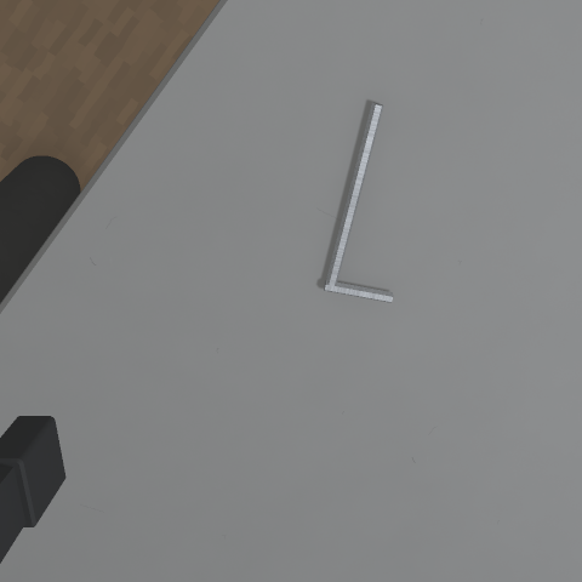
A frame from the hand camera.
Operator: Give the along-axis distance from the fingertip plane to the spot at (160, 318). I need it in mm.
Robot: It's 178 mm.
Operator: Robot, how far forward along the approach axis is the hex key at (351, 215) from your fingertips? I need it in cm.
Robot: I'd say 18.9 cm.
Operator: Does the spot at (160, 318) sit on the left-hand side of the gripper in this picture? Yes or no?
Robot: yes
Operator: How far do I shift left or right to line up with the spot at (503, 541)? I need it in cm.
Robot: Approximately 7.2 cm to the right.
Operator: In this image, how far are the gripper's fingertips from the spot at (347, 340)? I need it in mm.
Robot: About 206 mm.
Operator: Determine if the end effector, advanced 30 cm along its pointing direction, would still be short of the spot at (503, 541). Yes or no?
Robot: no
